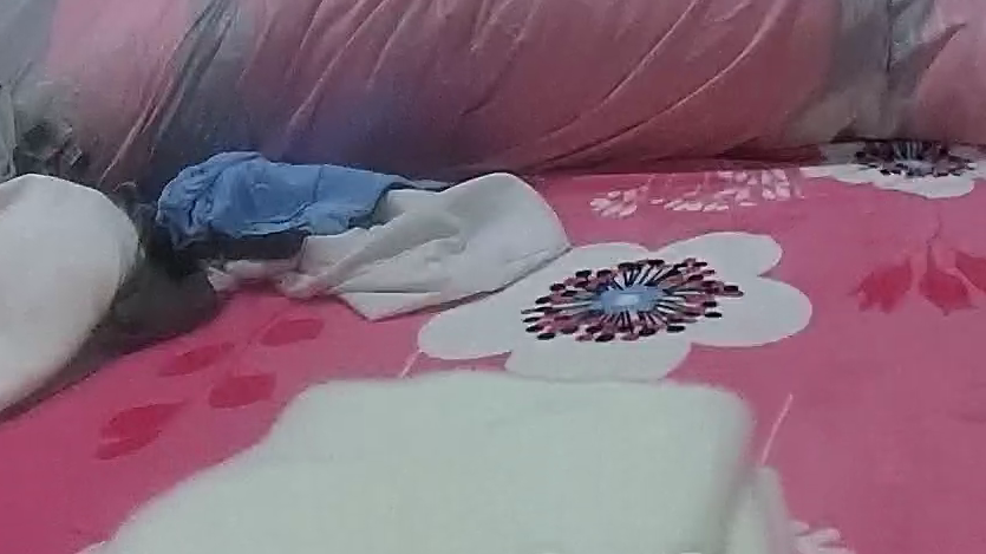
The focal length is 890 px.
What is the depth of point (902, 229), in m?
0.651
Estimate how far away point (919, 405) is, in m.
0.415
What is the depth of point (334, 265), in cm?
61.5
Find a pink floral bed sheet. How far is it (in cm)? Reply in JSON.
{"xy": [934, 333], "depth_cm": 49.1}
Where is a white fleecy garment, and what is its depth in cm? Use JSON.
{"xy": [429, 248], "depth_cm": 63.0}
